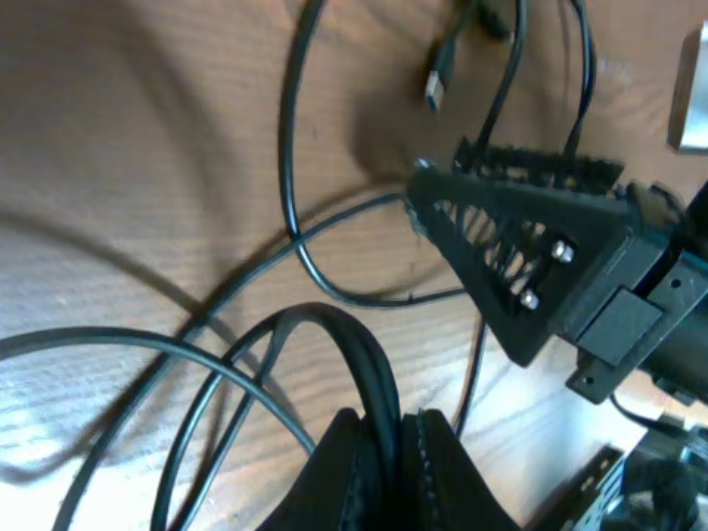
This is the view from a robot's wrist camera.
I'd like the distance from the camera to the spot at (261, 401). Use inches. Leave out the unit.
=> 7.7
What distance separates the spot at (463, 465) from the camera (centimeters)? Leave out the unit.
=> 6.9
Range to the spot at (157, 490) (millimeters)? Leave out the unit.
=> 183
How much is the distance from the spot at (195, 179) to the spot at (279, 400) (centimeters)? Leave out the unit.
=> 10.2
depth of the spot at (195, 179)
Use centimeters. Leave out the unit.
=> 17.5
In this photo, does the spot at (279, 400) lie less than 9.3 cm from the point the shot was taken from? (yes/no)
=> No.
